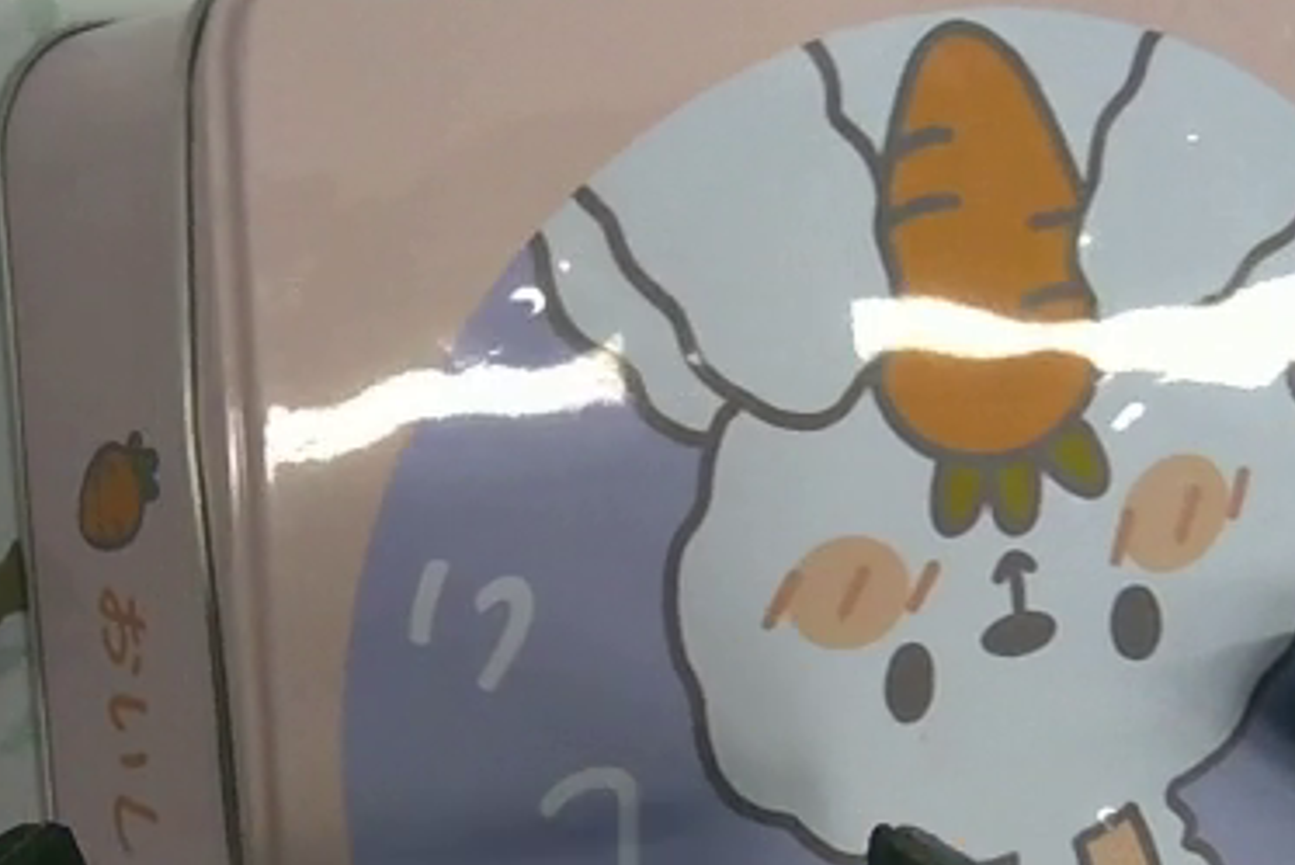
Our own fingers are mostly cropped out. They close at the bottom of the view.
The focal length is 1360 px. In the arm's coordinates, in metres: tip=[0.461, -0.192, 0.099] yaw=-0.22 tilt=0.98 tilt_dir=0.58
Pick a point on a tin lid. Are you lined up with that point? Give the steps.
Tin lid: pixel (817, 380)
Going straight down, the gripper lands at: (468, 849)
Offset right in the picture ≈ 0.034 m
Offset up in the picture ≈ 0.051 m
Picture right, in the arm's axes = (cos(yaw), sin(yaw)) = (cos(-0.22), sin(-0.22)) = (0.976, -0.218)
Picture up, in the arm's axes = (-sin(yaw), cos(yaw)) = (0.218, 0.976)
Move = offset right × picture right + offset up × picture up = 0.034 × (0.976, -0.218) + 0.051 × (0.218, 0.976) = (0.044, 0.042) m
Goal = tip + move = (0.461, -0.192) + (0.044, 0.042) = (0.505, -0.150) m
Distance to move = √(0.044² + 0.042²) = 0.061 m
Lined up (within 0.02 m)? 0.061 ≥ 0.02, so no
